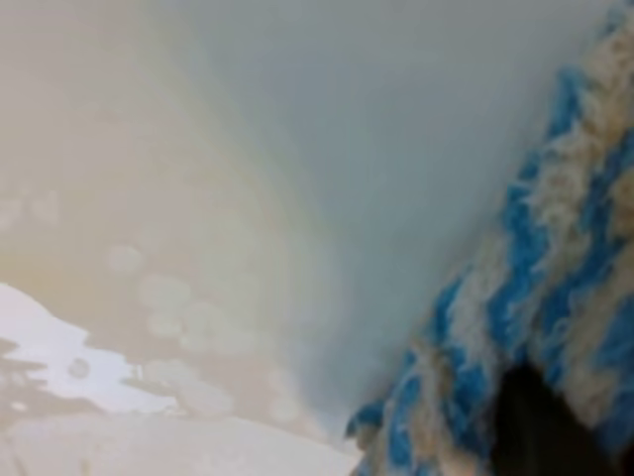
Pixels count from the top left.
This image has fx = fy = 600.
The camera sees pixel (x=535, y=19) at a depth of 116 mm.
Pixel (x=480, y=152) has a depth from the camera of 124 mm.
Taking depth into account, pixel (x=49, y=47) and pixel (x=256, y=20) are 45 mm apart.
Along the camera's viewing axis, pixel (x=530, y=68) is 118 mm out.
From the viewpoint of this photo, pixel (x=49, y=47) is 128 mm away.
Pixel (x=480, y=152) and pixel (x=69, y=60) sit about 88 mm from each other.
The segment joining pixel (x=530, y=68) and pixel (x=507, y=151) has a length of 16 mm.
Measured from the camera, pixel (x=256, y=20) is 121 mm away.
